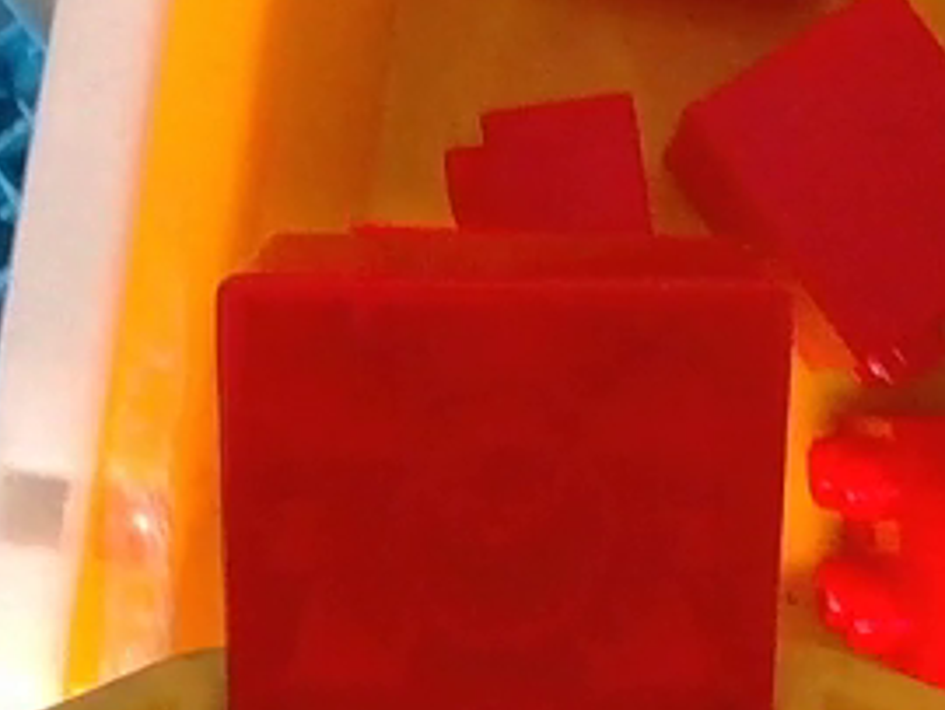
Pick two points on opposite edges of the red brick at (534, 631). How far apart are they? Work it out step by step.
True span ≈ 3.0 cm
Opposite edges: (229, 631), (775, 631)
Span in pixels = 775 - 229 = 546 px
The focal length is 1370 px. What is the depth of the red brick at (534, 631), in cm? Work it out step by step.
Depth = focal length × true span / span in pixels = 1370 × 3.0 / 546 = 7.5 cm
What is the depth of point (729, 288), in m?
0.071
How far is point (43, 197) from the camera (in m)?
0.128
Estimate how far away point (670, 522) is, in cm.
7.3
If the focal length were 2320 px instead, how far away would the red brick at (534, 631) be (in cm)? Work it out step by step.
Depth = focal length × true span / span in pixels = 2320 × 3.0 / 546 = 12.7 cm
